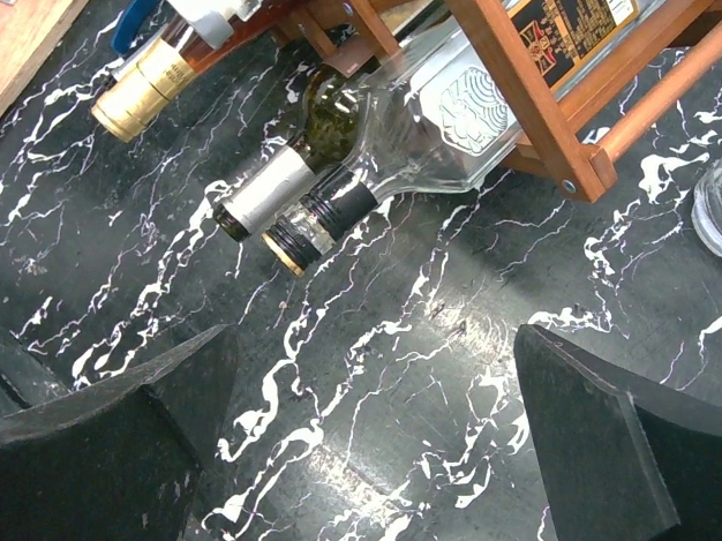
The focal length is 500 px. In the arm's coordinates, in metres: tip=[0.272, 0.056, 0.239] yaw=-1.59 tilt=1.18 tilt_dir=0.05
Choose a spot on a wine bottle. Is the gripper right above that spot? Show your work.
Wine bottle: at (224, 16)
Going straight down, the gripper lands at: (423, 385)
Offset right in the picture ≈ -0.070 m
Offset up in the picture ≈ 0.147 m
Picture right, in the arm's axes = (cos(yaw), sin(yaw)) = (cos(-1.59), sin(-1.59)) = (-0.019, -1.000)
Picture up, in the arm's axes = (-sin(yaw), cos(yaw)) = (1.000, -0.019)
Move = offset right × picture right + offset up × picture up = -0.070 × (-0.019, -1.000) + 0.147 × (1.000, -0.019) = (0.148, 0.067) m
Goal = tip + move = (0.272, 0.056) + (0.148, 0.067) = (0.420, 0.123) m
Distance to move = √(0.148² + 0.067²) = 0.162 m
Lined up (within 0.02 m)? 0.162 ≥ 0.02, so no
